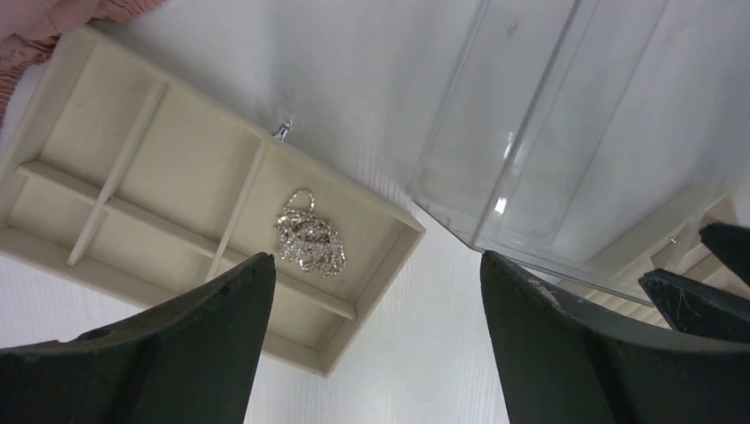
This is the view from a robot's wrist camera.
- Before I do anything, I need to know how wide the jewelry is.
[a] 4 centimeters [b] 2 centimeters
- [a] 4 centimeters
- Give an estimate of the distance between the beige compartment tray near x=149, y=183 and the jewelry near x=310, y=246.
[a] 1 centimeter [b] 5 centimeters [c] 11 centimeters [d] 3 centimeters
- [c] 11 centimeters
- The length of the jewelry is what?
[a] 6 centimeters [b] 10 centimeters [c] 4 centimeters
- [a] 6 centimeters
